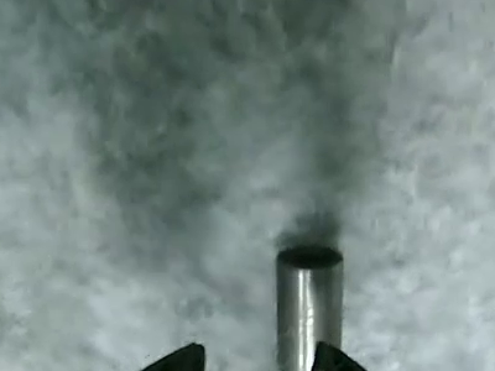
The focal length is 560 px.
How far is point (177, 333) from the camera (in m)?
0.15
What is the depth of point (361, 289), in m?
0.16
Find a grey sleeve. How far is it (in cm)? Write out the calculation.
Pixel: (308, 311)
Edge pixels: (277, 313), (342, 313)
Apparent size = 342 - 277 = 65 px
Physical size ≈ 1.7 cm
Depth = focal length × physical size / apparent size = 560 × 1.7 / 65 = 14.6 cm
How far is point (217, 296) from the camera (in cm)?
14.9
